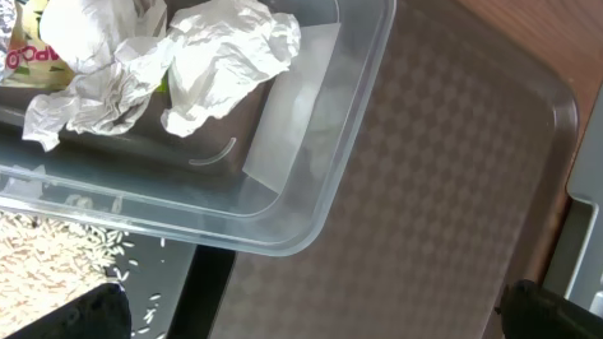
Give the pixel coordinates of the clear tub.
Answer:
[335, 145]

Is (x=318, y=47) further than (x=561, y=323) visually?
Yes

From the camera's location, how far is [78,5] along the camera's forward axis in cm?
17.8

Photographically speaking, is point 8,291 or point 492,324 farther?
point 492,324

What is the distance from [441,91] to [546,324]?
0.265 metres

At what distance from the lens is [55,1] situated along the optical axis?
0.182 metres

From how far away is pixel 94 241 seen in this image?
0.756 ft

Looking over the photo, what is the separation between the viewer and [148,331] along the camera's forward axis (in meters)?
0.254

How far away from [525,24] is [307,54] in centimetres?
24.3

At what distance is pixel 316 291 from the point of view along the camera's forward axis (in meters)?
0.303

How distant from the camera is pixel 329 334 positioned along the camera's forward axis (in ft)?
1.035

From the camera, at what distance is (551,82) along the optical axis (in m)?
0.368

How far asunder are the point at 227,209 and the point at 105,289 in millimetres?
105

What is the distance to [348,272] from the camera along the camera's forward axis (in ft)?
1.025

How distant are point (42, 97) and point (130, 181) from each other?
0.218 ft

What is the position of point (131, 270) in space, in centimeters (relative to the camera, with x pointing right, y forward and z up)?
(-9.8, 24.3, -5.9)

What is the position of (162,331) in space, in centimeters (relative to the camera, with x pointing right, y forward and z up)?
(-8.5, 25.8, -10.0)

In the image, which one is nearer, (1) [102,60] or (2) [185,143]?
(1) [102,60]
